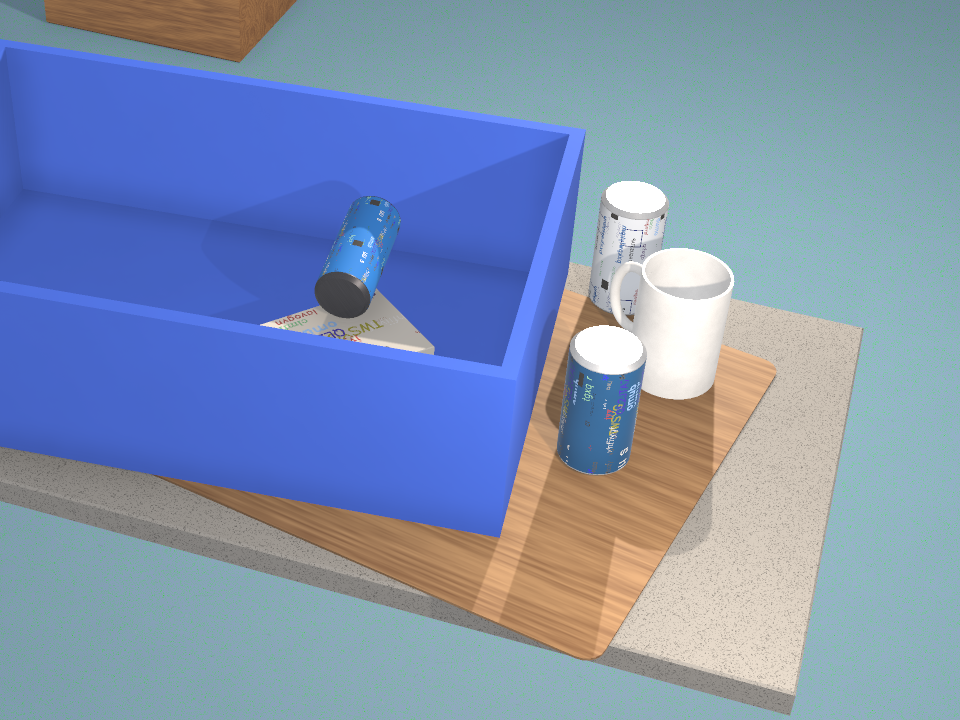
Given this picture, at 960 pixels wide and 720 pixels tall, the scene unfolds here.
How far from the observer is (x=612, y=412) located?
137.3 centimetres

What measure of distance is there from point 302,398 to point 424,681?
83.6 centimetres

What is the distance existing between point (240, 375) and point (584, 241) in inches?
63.78

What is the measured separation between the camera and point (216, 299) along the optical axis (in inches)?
62.32

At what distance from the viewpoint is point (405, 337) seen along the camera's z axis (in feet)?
4.871

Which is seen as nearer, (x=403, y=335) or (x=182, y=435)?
(x=182, y=435)

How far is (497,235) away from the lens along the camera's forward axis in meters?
1.636

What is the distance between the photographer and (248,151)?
1.632m

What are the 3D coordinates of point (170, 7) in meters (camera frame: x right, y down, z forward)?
(-0.625, -0.711, 3.253)

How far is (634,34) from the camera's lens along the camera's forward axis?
3.508m

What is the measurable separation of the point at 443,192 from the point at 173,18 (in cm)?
182.6

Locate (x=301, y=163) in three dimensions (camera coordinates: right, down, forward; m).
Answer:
(-0.180, -0.199, 1.628)

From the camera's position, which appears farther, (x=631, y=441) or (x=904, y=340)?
(x=904, y=340)

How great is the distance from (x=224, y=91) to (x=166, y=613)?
2.625ft

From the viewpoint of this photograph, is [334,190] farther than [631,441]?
Yes

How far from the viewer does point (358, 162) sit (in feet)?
5.298

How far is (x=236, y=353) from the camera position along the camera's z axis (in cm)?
128.5
